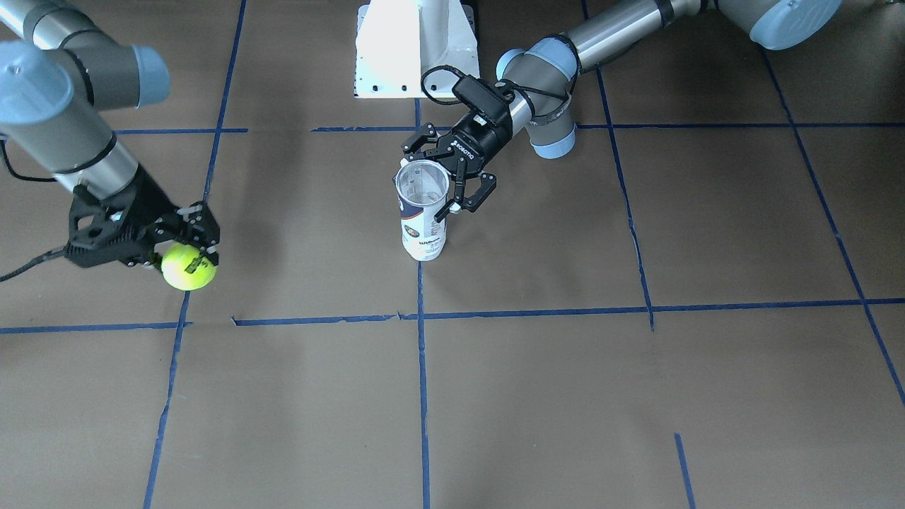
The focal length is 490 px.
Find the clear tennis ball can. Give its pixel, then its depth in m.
(422, 186), 0.772 m
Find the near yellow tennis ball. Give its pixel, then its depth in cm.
(184, 266), 66.0 cm
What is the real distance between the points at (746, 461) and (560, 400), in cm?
29.9
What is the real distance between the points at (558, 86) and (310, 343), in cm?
56.6
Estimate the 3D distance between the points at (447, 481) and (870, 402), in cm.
71.2
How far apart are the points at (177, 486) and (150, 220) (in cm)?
40.5
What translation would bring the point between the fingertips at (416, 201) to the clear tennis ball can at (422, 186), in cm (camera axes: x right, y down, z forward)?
0.6, -3.0, 5.4
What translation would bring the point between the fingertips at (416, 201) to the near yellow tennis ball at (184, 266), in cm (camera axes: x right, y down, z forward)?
-30.9, 9.6, -5.9
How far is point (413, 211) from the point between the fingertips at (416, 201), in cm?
1.9
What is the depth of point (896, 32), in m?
1.190
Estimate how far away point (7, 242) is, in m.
0.851
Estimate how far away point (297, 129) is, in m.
0.983
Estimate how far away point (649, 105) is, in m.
1.058
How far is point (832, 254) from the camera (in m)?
0.920
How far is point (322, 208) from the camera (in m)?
0.914
